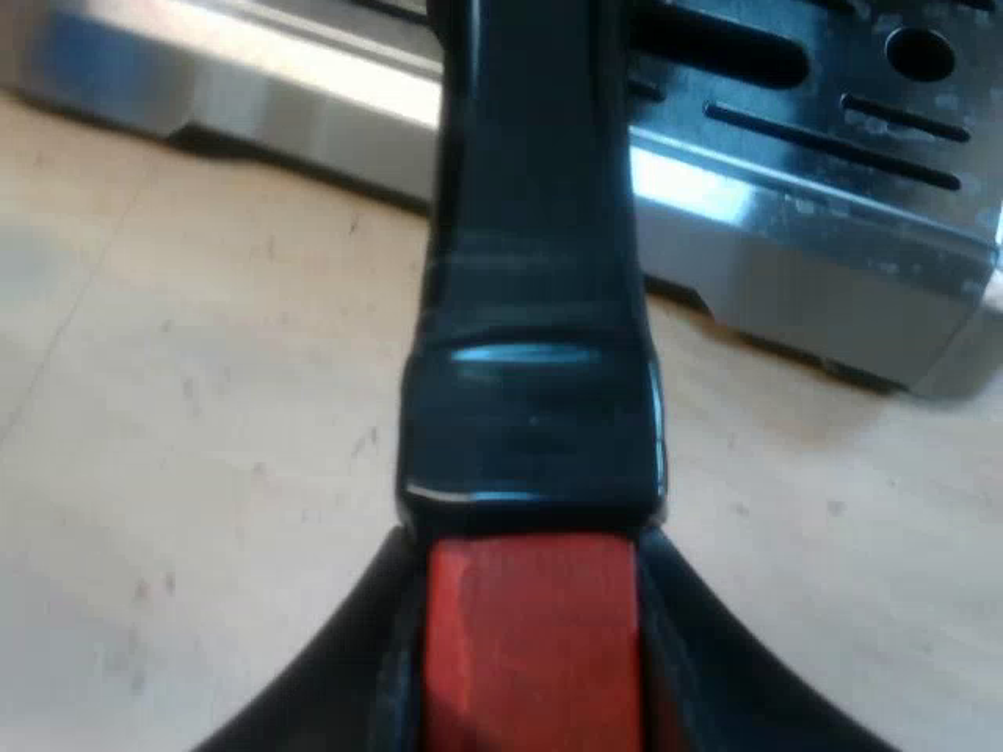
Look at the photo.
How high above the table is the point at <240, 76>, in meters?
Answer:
0.047 m
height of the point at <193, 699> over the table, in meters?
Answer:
0.000 m
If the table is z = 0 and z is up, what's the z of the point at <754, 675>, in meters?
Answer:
0.181 m
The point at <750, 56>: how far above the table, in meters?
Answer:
0.053 m
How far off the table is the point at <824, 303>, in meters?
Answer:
0.036 m
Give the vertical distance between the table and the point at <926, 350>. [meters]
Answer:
0.034 m
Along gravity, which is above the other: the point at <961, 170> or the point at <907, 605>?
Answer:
the point at <961, 170>
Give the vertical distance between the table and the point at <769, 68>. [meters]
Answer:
0.052 m
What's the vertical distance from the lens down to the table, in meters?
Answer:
0.260 m
